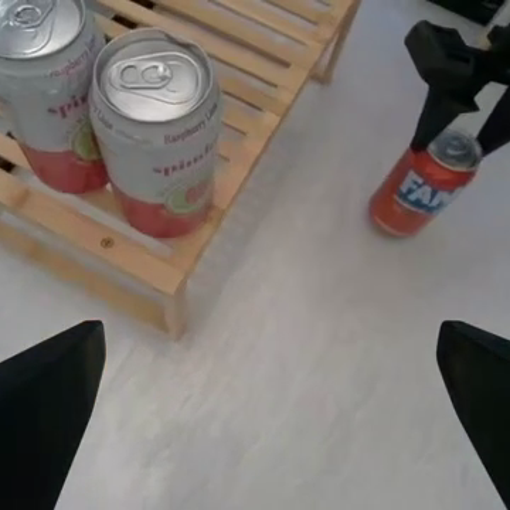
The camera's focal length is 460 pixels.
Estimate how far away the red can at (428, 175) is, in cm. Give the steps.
Real size ≈ 12.4 cm
Endpoints: (378, 226), (469, 135)
Size in the image = √((469 - 378)² + (226 - 135)²) = 129 px
Distance from the camera = focal length × real size / size in the image = 460 × 12.4 / 129 = 44.2 cm
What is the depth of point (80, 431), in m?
0.10
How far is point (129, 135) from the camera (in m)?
0.21
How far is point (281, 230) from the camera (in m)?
0.50
